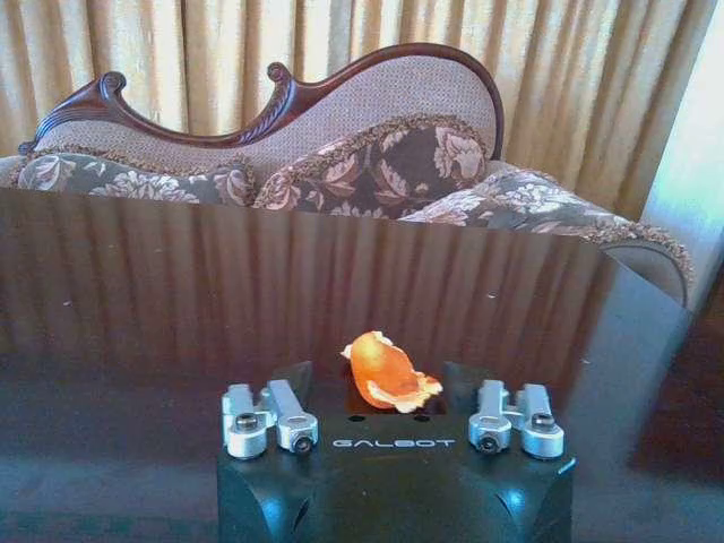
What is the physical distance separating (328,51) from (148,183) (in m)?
1.013

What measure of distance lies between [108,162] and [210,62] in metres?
0.861

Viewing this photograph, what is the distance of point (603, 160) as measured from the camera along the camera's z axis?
2.228 meters

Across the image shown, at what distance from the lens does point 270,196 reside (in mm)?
1368

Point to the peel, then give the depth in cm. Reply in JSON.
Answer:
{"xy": [387, 375], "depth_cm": 20.3}

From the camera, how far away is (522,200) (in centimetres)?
113.8

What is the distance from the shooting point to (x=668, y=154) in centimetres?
174.6

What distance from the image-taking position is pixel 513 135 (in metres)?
2.136

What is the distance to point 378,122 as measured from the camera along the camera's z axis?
1368mm

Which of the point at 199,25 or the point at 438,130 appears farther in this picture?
the point at 199,25

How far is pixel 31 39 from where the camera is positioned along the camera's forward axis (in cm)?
190.7

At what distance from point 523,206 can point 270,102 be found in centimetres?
95.3

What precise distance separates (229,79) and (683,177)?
75.10 inches

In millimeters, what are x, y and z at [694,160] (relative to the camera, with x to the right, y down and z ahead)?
(1239, -419, 1613)

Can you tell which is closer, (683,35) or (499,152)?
(499,152)

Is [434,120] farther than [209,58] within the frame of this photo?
No

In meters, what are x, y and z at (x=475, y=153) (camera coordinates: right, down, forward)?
(0.367, -0.373, 1.365)

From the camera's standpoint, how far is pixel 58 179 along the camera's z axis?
1319mm
